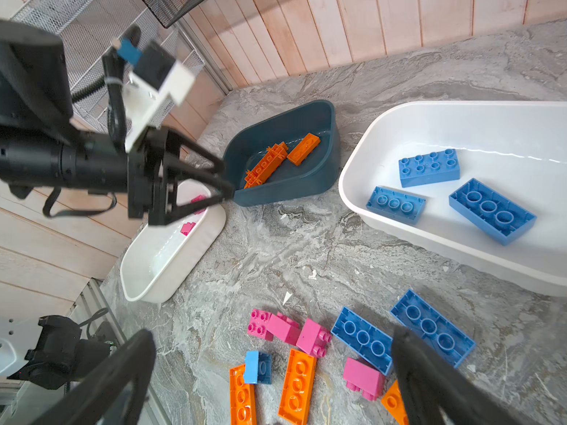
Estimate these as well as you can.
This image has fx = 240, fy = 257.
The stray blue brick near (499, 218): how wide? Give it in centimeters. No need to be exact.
4 cm
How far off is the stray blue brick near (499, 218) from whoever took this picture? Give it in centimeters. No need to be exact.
25 cm
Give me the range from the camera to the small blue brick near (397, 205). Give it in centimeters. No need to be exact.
31 cm
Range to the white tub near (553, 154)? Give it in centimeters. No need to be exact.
25 cm
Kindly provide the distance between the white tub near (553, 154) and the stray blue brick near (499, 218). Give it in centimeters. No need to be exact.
9 cm
